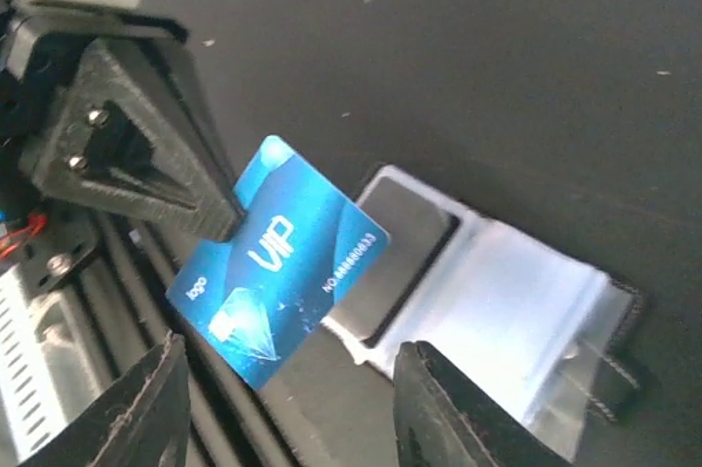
Prompt: What is the forward (approach-axis) distance from the jaw tips to the blue credit card @ <279, 260>? A rough figure will do.
Response: 9 centimeters

